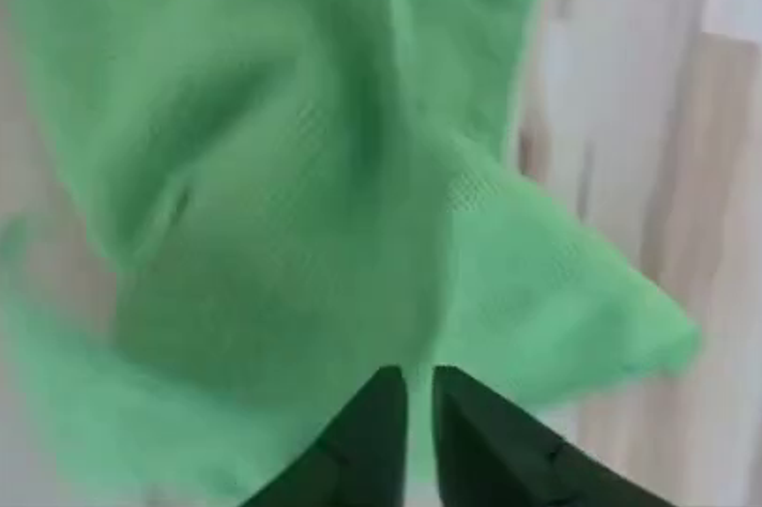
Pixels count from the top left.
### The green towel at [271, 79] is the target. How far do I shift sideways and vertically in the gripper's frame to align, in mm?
Left: 36 millimeters; up: 49 millimeters.

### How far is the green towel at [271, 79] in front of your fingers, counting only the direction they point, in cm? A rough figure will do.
8 centimeters.

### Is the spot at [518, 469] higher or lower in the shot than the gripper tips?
Lower.

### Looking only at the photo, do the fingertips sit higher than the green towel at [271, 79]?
No.

